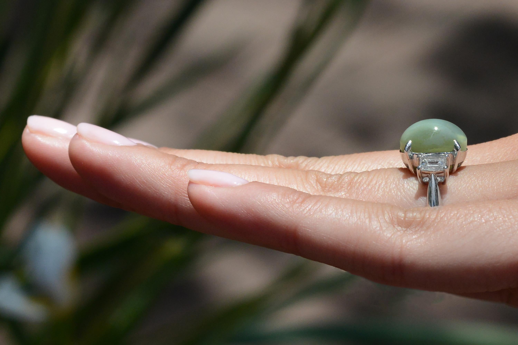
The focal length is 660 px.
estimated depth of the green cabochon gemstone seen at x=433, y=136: 136 mm
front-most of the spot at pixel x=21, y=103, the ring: The ring
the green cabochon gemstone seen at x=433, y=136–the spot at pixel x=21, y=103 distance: 107 mm
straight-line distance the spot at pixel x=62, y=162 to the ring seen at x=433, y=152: 78 mm
